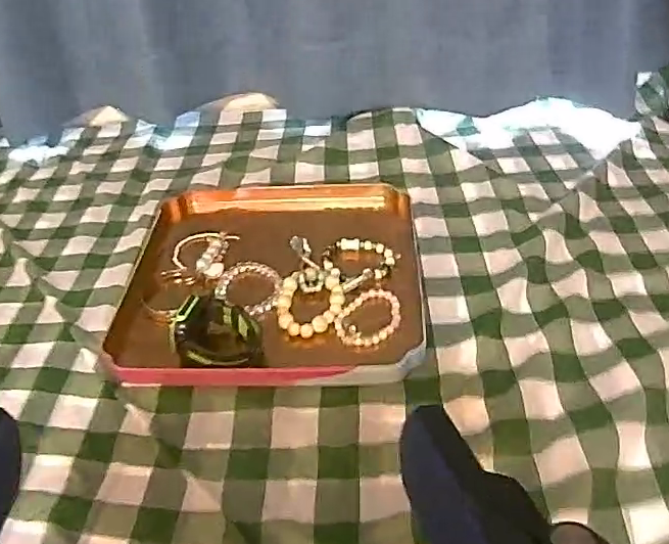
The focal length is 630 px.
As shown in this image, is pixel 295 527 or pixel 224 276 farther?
pixel 224 276

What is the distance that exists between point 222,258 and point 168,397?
6.71 inches

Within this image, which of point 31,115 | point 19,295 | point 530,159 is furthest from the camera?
point 31,115

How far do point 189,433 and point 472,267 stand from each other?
28.1cm

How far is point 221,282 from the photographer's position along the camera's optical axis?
0.549 metres

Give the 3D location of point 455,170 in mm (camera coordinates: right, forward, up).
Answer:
(134, 673, 109)

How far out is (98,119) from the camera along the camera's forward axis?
86.0 centimetres

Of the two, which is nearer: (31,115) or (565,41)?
(565,41)

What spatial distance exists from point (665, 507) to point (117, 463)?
1.209 feet

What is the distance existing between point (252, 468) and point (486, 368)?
0.599 ft

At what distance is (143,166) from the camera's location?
73.9cm

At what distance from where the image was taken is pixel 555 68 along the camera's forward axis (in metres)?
0.704

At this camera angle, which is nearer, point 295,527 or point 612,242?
point 295,527

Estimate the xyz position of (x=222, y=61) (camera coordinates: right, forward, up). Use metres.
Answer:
(-0.143, 0.791, 0.279)

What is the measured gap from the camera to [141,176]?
71.8 centimetres

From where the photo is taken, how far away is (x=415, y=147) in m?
0.707

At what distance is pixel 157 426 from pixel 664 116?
0.719m

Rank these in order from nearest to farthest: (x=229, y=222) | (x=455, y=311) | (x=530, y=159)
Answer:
(x=455, y=311), (x=229, y=222), (x=530, y=159)

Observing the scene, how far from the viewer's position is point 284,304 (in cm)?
51.7

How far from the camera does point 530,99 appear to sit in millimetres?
713

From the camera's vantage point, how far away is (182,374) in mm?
450

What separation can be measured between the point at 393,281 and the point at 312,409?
15.1 cm

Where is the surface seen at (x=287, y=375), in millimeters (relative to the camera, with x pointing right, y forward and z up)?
(-33, 445, -74)
